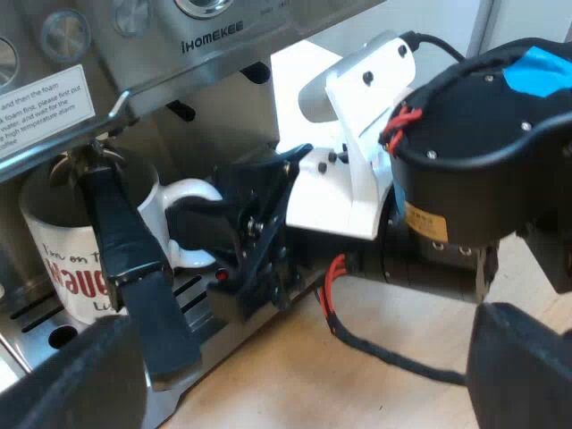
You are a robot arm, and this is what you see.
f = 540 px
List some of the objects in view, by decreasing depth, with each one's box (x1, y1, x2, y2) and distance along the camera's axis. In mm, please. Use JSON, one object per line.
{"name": "silver espresso machine", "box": [0, 0, 382, 428], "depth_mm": 266}
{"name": "black portafilter", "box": [52, 141, 201, 391], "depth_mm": 224}

